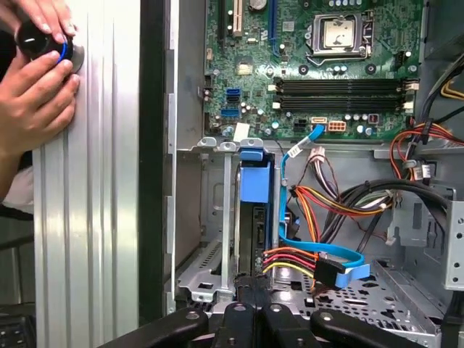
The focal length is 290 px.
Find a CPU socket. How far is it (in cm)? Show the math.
Location: (337, 36)
Opposite edges: (306, 40), (372, 37)
Size in the image = √((372 - 306)² + (40 - 37)²) = 66 px
True size ≈ 7.4 cm
Distance = focal length · true size / size in the image = 290 · 7.4 / 66 = 32.5 cm
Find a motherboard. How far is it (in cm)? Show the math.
Location: (292, 65)
Opposite edges: (205, 67), (417, 70)
Size in the image = √((417 - 205)² + (70 - 67)²) = 212 px
True size ≈ 24.7 cm
Distance = focal length · true size / size in the image = 290 · 24.7 / 212 = 33.8 cm
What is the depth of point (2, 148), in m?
0.405
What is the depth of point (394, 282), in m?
0.281
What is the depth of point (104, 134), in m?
0.411
